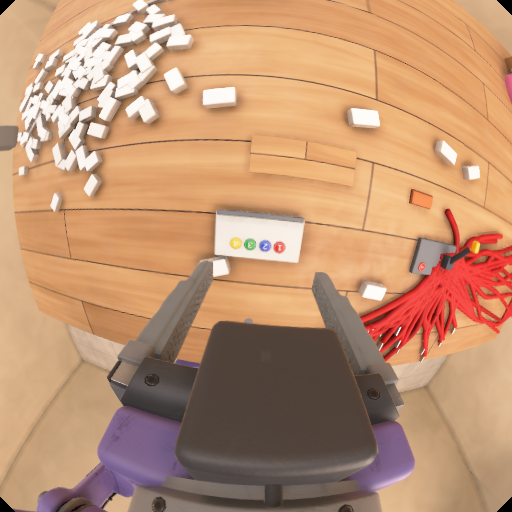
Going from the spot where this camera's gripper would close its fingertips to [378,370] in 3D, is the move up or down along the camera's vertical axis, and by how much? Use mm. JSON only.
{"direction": "down", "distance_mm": 30}

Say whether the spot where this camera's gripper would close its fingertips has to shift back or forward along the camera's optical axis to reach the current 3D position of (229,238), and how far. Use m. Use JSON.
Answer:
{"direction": "forward", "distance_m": 0.167}

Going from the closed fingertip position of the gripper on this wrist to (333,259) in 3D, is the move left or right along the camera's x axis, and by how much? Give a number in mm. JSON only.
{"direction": "right", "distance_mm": 130}

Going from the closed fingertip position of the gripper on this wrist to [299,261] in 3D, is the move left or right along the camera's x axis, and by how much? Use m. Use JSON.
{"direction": "right", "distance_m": 0.069}

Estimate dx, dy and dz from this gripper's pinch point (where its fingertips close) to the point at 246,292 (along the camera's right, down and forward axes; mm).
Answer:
(-24, 51, 216)

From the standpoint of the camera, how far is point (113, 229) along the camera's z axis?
0.350 meters

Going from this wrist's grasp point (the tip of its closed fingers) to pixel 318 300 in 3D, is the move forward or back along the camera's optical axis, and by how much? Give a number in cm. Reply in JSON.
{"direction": "back", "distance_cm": 2.3}

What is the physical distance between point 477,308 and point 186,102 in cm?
90.3

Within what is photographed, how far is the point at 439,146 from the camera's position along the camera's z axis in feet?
0.836

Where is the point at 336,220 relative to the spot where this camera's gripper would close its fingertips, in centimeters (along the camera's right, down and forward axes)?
(12.8, -7.5, 16.4)

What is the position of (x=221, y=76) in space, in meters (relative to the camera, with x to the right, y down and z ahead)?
(-0.056, -0.292, 0.254)

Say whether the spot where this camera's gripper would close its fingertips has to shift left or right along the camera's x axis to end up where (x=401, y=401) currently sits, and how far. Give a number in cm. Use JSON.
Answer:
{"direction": "right", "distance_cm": 4.9}

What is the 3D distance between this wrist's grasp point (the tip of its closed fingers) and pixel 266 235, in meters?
0.171

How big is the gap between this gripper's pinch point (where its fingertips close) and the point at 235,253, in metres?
0.181

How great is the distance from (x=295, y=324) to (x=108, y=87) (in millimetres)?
600

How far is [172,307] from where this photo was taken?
10.1cm

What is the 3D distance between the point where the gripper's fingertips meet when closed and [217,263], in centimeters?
18.7

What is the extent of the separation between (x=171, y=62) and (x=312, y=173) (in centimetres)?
32.4

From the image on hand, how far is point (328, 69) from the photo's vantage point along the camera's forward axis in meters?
0.241

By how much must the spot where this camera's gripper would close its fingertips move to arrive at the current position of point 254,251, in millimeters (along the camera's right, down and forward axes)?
(-9, -23, 173)
